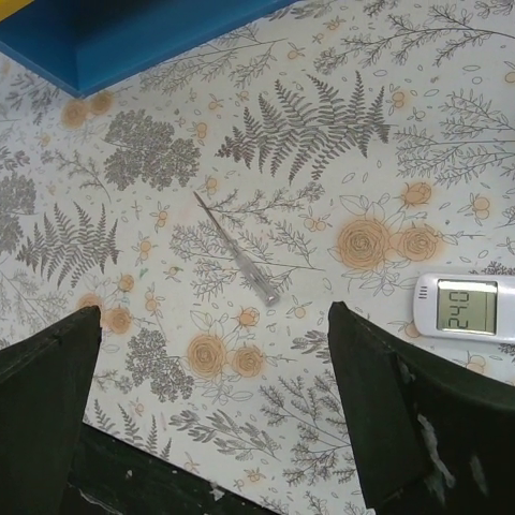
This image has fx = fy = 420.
In the gripper's forward direction, the gap from the tips to the white remote control seen at 483,308 measures 3.2 inches.
The lateral shift required before the jaws line up with the white remote control seen at 483,308 is 7.2 inches right.
